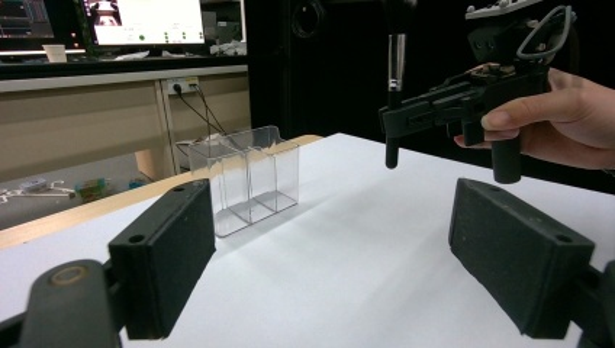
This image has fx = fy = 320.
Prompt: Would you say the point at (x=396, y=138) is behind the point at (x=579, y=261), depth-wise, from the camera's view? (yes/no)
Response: Yes

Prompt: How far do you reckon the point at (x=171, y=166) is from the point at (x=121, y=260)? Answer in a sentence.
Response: The distance separating the point at (x=171, y=166) and the point at (x=121, y=260) is roughly 1.620 metres.

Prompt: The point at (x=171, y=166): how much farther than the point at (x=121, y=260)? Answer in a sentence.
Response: Relative to the point at (x=121, y=260), the point at (x=171, y=166) is further back by 1.492 metres.

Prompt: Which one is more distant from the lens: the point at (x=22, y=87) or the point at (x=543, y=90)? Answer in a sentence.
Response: Comparing how far the point at (x=22, y=87) and the point at (x=543, y=90) are from the camera, the farther is the point at (x=22, y=87).

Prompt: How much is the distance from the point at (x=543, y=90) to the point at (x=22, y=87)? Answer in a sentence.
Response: The Euclidean distance from the point at (x=543, y=90) to the point at (x=22, y=87) measures 1.417 metres.

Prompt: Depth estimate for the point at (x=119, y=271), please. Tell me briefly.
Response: The point at (x=119, y=271) sits 0.064 metres from the camera.

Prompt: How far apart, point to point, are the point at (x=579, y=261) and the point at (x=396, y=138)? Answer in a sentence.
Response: The point at (x=579, y=261) and the point at (x=396, y=138) are 0.231 metres apart.

